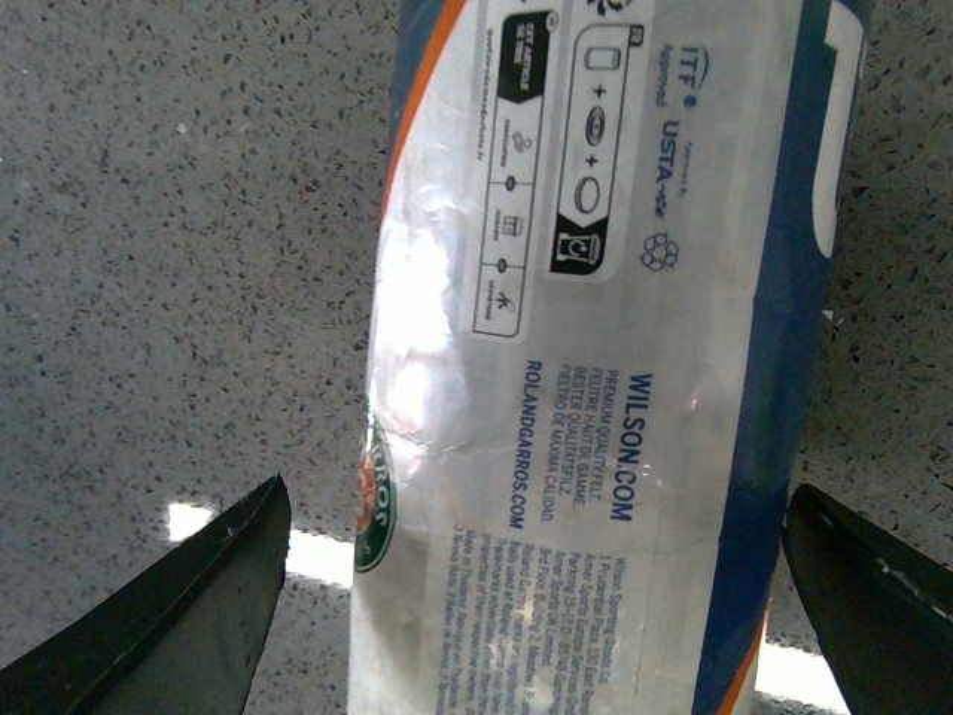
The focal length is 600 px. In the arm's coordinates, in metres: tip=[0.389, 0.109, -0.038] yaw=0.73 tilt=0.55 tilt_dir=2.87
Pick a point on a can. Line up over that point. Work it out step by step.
Can: at (596, 359)
Where the gripper would land: (523, 497)
Gap right in the image ≈ 0.013 m
Gap up in the image ≈ 0.026 m
Image right, in the arm's axes = (cos(yaw), sin(yaw)) = (cos(0.73), sin(0.73)) = (0.745, 0.667)
Image up, in the arm's axes = (-sin(yaw), cos(yaw)) = (-0.667, 0.745)
Move = gap right × image right + gap up × image up = 0.013 × (0.745, 0.667) + 0.026 × (-0.667, 0.745) = (-0.008, 0.028) m
Goal = tip + move = (0.389, 0.109) + (-0.008, 0.028) = (0.381, 0.137) m
Distance to move = √((-0.008)² + 0.028²) = 0.029 m
Lined up already (within 0.02 m)? 0.029 ≥ 0.02, so no
